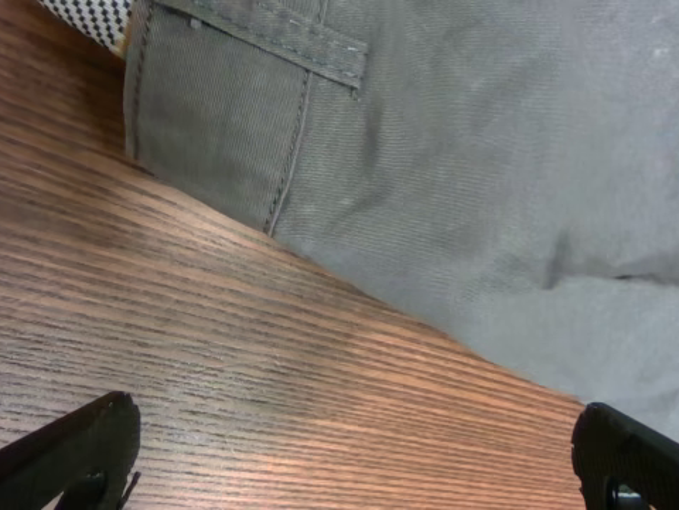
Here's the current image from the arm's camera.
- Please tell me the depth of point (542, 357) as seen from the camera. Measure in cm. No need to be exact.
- 19 centimetres
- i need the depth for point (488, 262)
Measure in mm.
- 166 millimetres
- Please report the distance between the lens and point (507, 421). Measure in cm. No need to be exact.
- 20 centimetres
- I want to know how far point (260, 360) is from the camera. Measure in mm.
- 155 millimetres
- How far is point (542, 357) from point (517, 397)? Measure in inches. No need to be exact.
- 1 inch
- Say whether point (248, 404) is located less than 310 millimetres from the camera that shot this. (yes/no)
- yes
